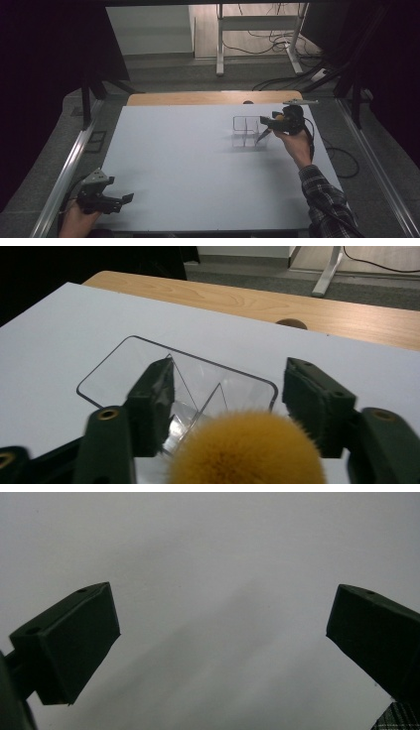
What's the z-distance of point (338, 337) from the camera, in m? 0.263 m.
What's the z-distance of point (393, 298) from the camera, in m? 1.211 m.
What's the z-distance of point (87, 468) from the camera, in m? 0.048 m.
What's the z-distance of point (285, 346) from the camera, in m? 0.271 m.
